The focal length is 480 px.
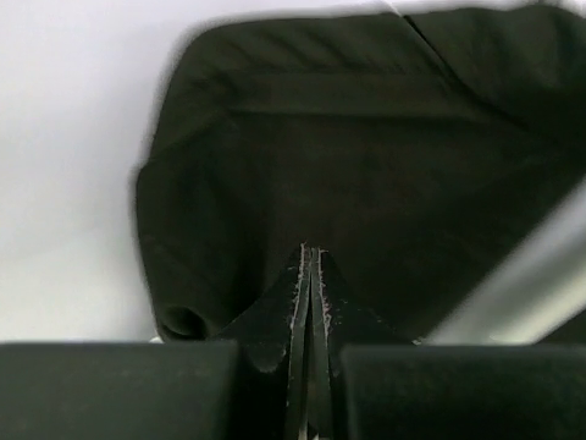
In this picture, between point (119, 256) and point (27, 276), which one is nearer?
point (27, 276)

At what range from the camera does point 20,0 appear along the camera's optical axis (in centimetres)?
21.2

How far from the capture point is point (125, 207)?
357mm

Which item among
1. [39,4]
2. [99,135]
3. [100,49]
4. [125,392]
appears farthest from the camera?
[99,135]

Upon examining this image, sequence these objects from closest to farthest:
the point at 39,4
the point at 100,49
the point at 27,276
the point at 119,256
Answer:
the point at 39,4, the point at 100,49, the point at 27,276, the point at 119,256

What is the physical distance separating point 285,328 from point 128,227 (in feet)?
1.045

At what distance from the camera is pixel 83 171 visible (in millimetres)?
307

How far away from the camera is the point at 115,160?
31.8cm

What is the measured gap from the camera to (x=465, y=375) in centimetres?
3.2

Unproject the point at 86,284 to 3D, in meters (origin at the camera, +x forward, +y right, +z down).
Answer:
(0.394, -0.166, 0.051)

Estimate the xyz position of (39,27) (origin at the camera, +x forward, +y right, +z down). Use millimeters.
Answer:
(225, -119, -90)

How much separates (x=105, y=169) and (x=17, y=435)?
12.16 inches

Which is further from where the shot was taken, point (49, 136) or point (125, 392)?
point (49, 136)

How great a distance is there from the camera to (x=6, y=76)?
232mm

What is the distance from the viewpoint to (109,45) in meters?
0.255

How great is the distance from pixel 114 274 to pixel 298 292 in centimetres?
33.9

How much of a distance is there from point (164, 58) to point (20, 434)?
283 mm

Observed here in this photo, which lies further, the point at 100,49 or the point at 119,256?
the point at 119,256

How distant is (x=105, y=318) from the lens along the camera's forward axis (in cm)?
44.9

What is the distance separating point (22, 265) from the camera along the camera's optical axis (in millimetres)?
331

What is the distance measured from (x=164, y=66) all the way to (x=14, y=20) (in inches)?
3.43

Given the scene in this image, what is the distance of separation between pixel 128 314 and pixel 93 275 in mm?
91

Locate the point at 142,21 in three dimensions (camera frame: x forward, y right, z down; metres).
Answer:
(0.258, -0.082, -0.108)
